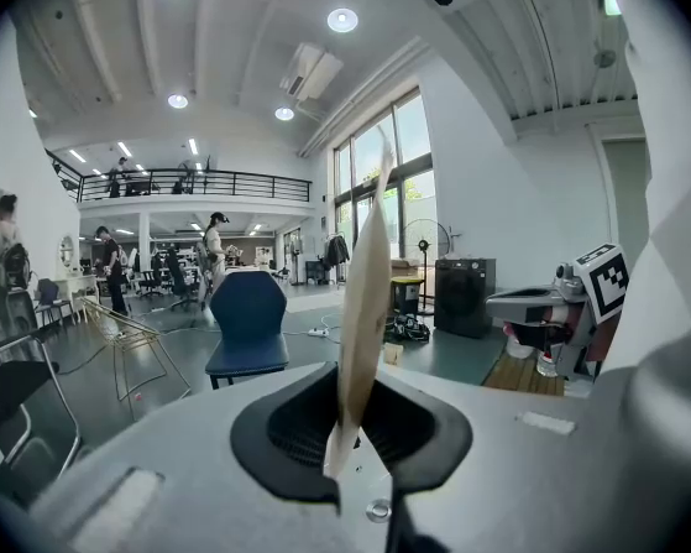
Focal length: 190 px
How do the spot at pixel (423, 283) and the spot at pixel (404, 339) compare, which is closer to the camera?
The spot at pixel (404, 339)
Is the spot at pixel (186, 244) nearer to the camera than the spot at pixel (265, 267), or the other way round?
The spot at pixel (265, 267)
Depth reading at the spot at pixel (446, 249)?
2.71 m
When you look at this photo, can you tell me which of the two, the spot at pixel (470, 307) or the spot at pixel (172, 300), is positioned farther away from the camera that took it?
The spot at pixel (172, 300)
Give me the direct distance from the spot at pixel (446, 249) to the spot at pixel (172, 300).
5.69 m
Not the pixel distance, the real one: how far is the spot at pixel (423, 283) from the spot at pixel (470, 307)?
1.21 m
